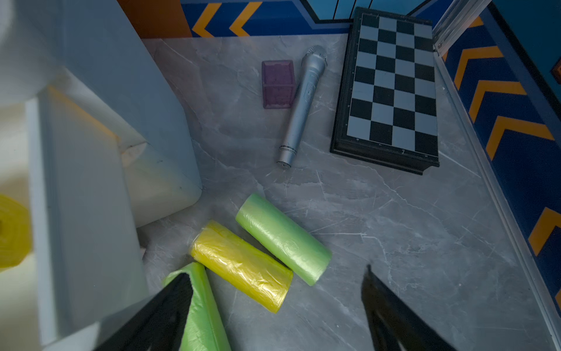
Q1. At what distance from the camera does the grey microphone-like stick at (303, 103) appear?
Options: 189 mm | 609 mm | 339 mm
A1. 339 mm

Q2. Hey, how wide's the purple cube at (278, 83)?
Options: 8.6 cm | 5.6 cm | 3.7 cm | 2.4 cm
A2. 5.6 cm

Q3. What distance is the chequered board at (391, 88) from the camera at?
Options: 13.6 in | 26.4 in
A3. 13.6 in

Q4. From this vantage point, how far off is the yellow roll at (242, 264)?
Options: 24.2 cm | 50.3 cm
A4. 24.2 cm

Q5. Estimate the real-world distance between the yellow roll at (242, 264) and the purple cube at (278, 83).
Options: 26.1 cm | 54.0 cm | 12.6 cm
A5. 26.1 cm

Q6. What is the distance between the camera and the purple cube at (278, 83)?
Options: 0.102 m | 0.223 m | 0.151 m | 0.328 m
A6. 0.328 m

